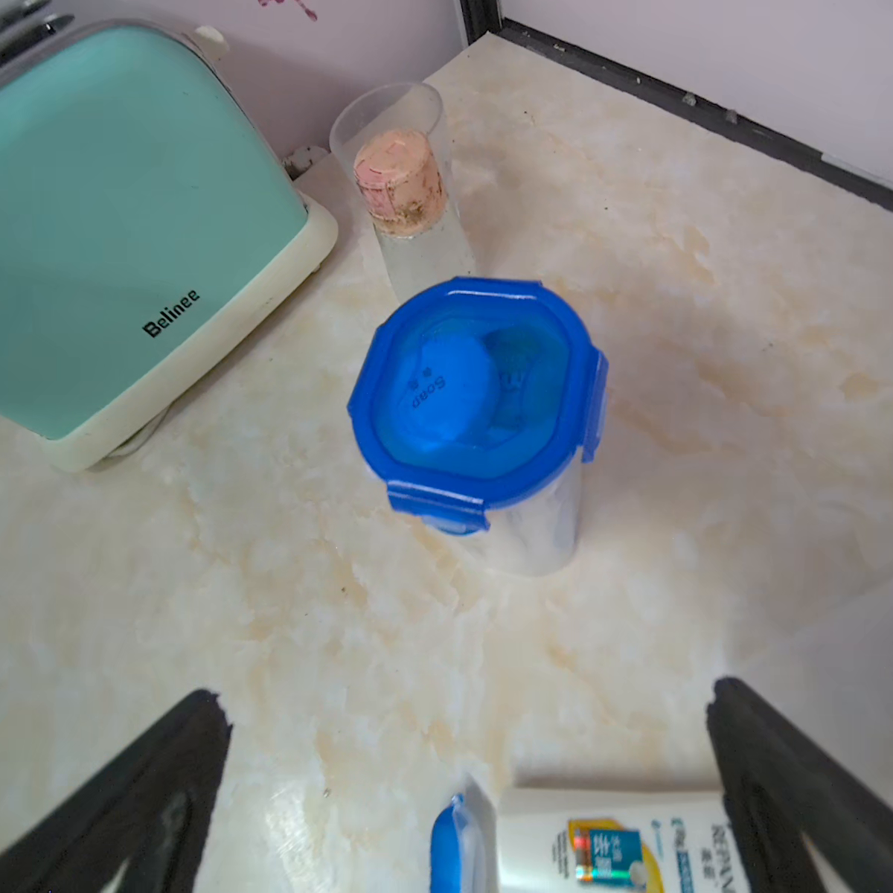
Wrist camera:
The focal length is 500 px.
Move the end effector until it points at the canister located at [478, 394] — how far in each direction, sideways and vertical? 0.1 inches right and 0.9 inches up.
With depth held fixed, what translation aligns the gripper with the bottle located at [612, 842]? 2.3 inches right and 5.7 inches down.
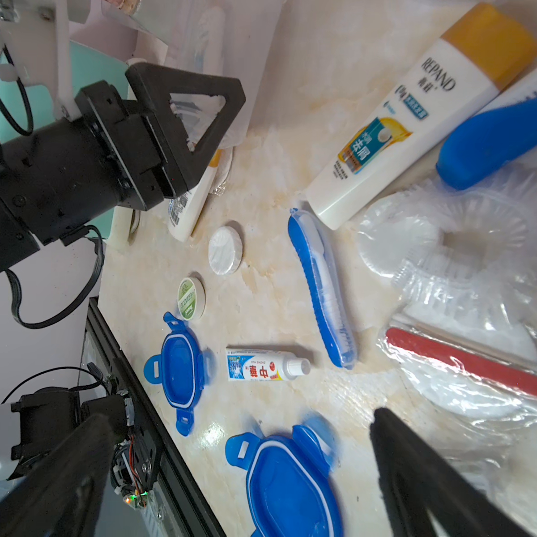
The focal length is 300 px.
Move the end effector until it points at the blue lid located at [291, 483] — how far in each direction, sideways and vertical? 1.5 inches right and 6.1 inches down.
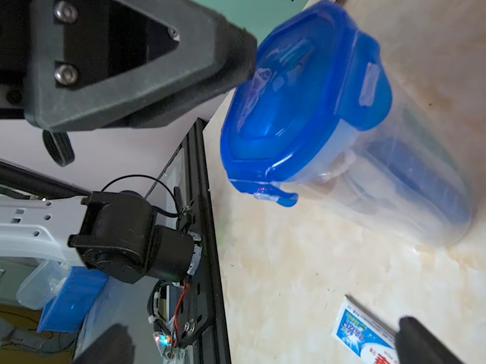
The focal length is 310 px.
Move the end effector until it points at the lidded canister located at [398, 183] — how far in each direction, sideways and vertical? 2.5 inches right and 0.5 inches up.
